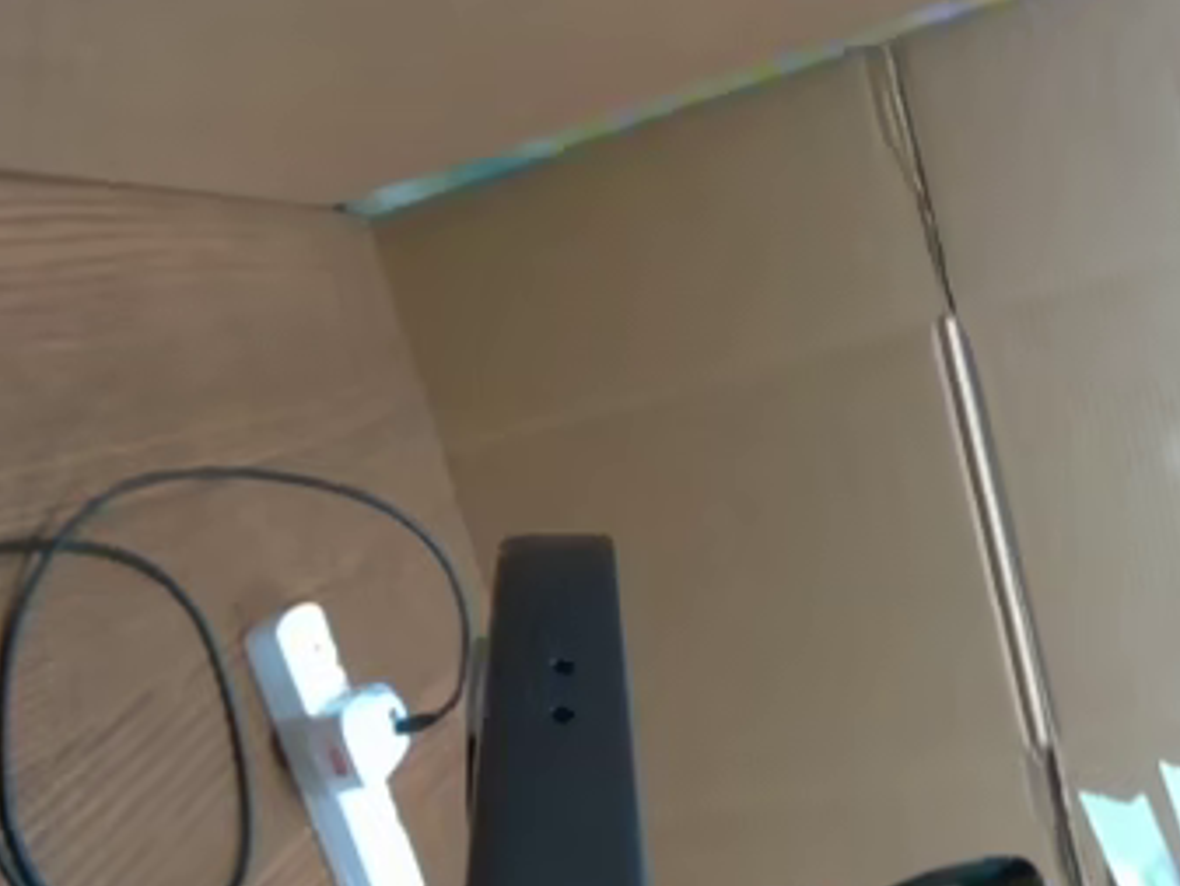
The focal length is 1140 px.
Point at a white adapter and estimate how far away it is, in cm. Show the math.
Position in the image: (334, 719)
Endpoints: (304, 794), (405, 754)
Span in the image = √((405 - 304)² + (794 - 754)²) = 109 px
Physical span ≈ 6.5 cm
Distance = focal length × physical span / span in the image = 1140 × 6.5 / 109 = 68.0 cm
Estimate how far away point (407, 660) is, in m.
0.84
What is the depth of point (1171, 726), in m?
0.95
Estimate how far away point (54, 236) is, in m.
0.57
